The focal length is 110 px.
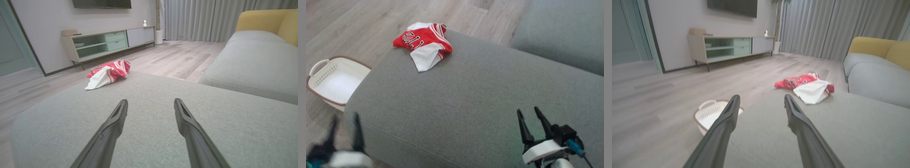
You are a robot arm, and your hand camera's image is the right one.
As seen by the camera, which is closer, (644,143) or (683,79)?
(644,143)

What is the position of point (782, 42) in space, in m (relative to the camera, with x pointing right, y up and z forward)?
(0.756, 1.614, 3.928)

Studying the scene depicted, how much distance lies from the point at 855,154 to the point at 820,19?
12.638ft

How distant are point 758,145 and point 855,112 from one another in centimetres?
31.7

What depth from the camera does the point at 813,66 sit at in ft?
7.889

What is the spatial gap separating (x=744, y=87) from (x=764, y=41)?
1.682m

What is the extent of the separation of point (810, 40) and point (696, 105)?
3.627 metres

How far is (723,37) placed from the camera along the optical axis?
68.83 inches

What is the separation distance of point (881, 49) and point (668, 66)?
3626mm

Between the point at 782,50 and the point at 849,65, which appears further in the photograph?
the point at 782,50

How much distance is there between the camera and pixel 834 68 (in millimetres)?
2339

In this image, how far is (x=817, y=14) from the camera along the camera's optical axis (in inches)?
122.30

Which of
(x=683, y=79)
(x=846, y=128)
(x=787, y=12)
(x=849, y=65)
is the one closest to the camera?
(x=846, y=128)

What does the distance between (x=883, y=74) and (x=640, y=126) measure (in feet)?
5.879

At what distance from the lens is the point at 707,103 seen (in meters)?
0.744

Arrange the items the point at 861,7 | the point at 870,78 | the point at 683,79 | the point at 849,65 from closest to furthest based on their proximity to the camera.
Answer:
1. the point at 870,78
2. the point at 683,79
3. the point at 849,65
4. the point at 861,7

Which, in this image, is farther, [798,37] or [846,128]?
[798,37]

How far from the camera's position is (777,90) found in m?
0.494

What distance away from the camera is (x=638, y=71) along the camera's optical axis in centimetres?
164.4

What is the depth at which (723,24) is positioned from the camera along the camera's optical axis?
201.6 centimetres

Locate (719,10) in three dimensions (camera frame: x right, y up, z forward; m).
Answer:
(-0.691, 1.295, 1.827)

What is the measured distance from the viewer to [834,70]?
2.236m

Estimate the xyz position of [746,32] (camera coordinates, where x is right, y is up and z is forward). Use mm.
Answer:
(-330, 1272, 2529)
